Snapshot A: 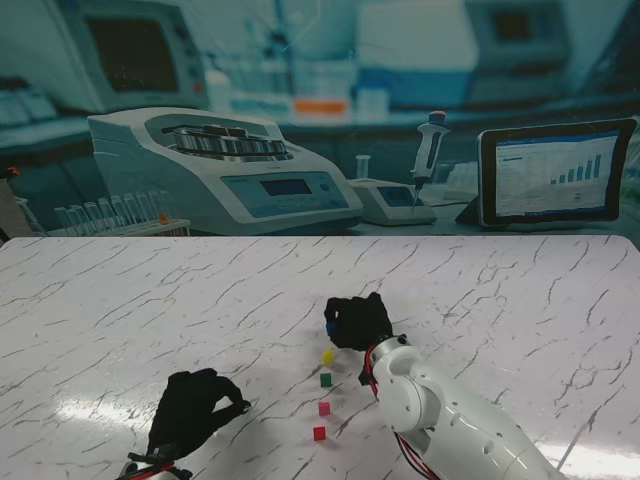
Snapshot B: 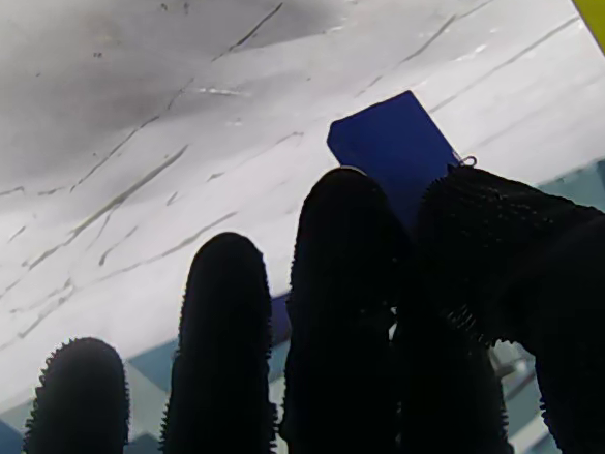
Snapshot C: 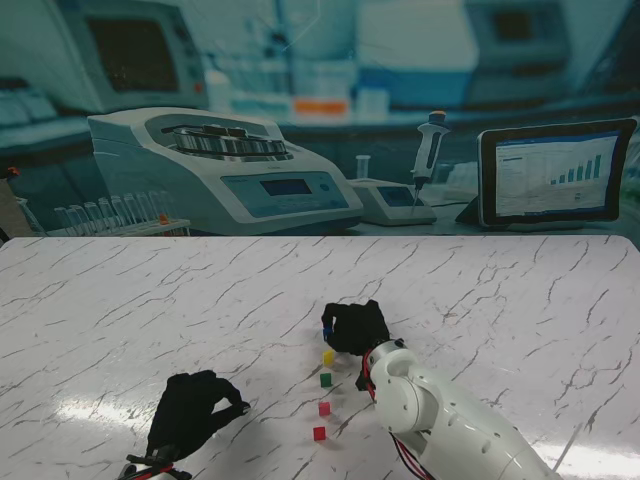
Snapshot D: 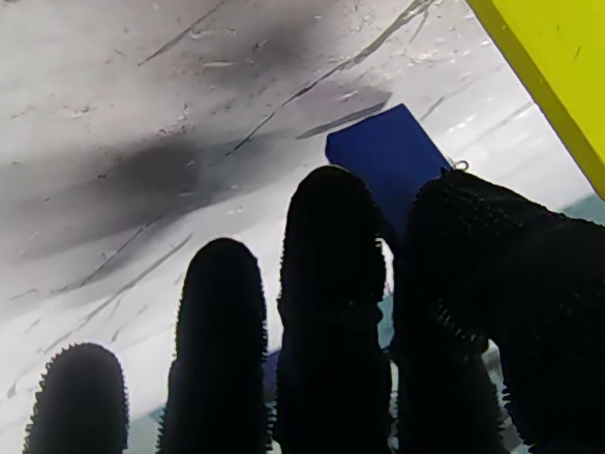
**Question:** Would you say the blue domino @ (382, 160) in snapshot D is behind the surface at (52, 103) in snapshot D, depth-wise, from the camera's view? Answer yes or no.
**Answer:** Yes.

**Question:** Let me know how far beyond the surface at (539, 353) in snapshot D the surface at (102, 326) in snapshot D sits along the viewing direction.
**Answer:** Approximately 3 inches.

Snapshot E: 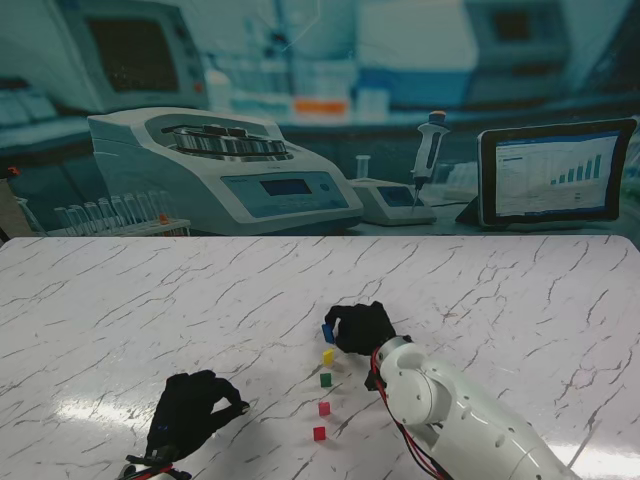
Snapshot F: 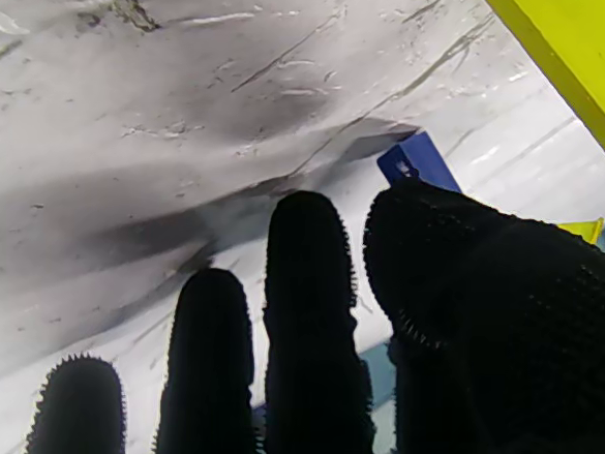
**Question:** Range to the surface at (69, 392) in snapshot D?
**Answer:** Approximately 5 inches.

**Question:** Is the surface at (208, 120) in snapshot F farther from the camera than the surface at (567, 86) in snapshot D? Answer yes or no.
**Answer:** Yes.

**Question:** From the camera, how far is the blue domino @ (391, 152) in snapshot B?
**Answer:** Approximately 4 inches.

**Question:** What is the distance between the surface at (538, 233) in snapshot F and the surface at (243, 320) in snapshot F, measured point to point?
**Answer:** Approximately 3 inches.

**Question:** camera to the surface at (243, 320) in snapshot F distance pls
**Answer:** Approximately 5 inches.

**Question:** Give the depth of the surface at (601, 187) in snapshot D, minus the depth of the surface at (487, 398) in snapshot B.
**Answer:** -2 inches.

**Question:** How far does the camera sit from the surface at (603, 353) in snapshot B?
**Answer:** Approximately 2 inches.

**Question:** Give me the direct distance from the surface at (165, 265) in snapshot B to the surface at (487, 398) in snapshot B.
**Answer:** Approximately 5 inches.

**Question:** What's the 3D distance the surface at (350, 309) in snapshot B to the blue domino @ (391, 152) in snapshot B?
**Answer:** Approximately 1 inch.

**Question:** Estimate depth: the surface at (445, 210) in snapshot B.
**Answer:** Approximately 3 inches.

